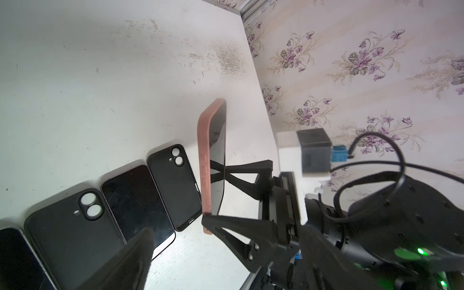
### Is the black phone case at pixel (x=174, y=178) narrow enough for gripper fingers that max out at 0.12 metres? (yes/no)
yes

### What camera-frame translation would place the black phone case at pixel (x=174, y=178) exactly where the pink case at pixel (x=205, y=118) is (left/right, up/down, forward/back)? [m] Roughly is fine. Use signs: + is left and down and forward.
-0.09, -0.09, -0.18

